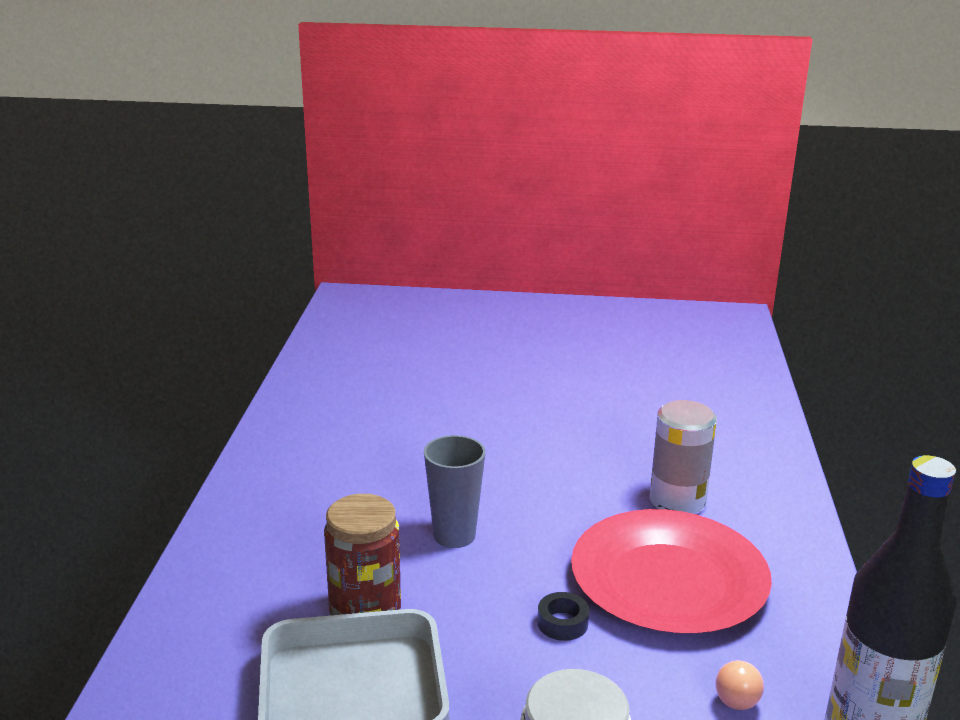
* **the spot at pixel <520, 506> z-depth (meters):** 1.3
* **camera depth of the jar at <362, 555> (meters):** 1.0
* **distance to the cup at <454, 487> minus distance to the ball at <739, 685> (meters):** 0.2
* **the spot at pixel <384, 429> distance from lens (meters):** 1.4
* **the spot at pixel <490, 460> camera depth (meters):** 1.4
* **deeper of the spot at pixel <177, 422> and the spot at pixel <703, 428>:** spot at pixel <177, 422>
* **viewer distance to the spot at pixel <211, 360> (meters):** 3.0
